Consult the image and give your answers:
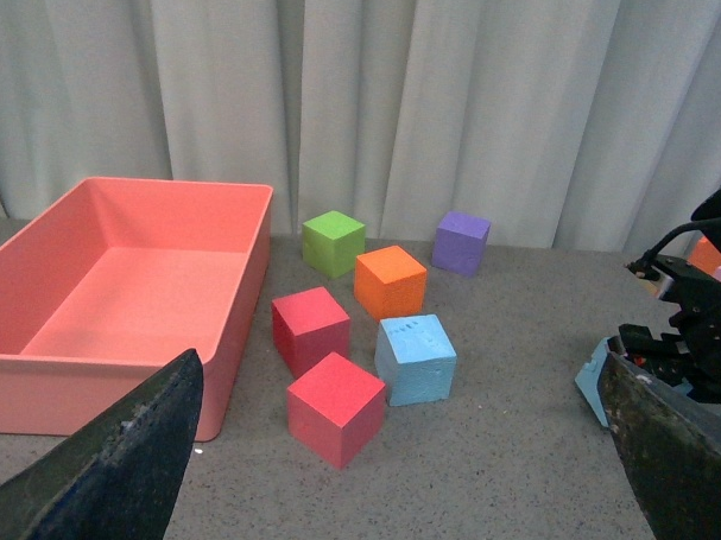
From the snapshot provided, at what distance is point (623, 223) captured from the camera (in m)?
0.710

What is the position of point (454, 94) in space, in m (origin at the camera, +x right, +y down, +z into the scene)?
(0.120, -0.224, 0.610)

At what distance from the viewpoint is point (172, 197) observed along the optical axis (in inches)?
24.46

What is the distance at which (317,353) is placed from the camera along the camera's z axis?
466 millimetres

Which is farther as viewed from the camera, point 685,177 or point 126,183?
point 685,177

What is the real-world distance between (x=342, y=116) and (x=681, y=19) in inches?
16.56

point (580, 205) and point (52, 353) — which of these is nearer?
point (52, 353)

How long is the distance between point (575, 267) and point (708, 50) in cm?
31.5

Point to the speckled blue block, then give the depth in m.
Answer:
[416, 361], 0.419 m

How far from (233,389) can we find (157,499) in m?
0.391

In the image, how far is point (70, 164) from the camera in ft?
2.256

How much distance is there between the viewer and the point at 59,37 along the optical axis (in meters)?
0.570

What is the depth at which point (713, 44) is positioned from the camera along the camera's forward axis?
23.88 inches

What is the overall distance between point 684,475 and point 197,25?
2.134 feet

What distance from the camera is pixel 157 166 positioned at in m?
0.693

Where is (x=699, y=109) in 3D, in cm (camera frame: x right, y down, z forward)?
(45.9, -21.7, 64.9)

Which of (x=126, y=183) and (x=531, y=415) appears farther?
(x=126, y=183)

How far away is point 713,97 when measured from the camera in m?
0.639
